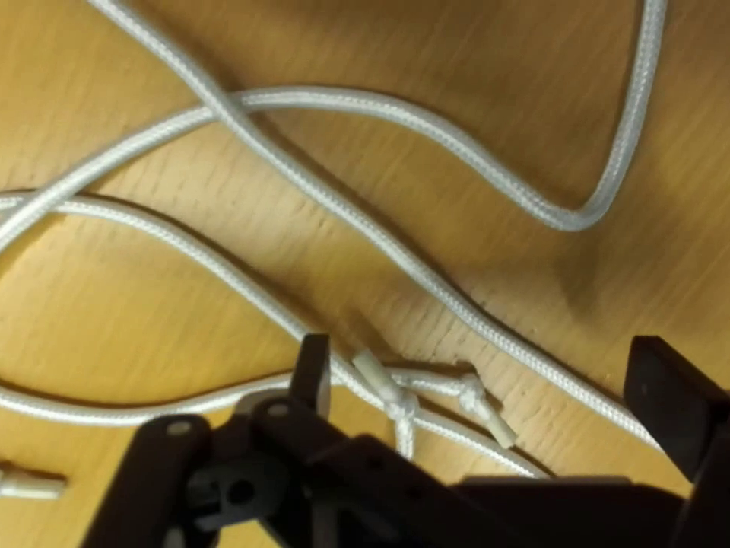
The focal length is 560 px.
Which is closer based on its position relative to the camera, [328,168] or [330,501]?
[330,501]

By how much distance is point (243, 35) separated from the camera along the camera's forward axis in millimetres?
163

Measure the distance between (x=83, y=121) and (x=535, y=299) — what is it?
0.15 m

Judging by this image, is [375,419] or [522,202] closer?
[522,202]

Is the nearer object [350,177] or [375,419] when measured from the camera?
[350,177]

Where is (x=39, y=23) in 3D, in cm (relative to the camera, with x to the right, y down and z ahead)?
(-9.4, -7.2, 16.3)

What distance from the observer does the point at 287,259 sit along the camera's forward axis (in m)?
0.18

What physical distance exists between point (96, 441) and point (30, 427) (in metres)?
0.02

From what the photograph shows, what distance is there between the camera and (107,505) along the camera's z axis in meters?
0.09

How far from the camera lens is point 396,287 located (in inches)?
7.17

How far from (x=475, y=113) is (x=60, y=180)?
0.417 feet

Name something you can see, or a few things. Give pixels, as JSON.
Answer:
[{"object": "diagonal white rope", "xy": [475, 318]}]

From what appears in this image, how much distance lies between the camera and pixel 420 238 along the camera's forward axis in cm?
17.8

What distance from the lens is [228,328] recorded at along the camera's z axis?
18.7 centimetres

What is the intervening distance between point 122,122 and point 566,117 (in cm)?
13.4

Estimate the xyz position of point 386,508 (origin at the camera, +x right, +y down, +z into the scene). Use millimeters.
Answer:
(3, 34, 80)

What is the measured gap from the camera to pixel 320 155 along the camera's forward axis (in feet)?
0.56

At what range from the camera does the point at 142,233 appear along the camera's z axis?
179 mm
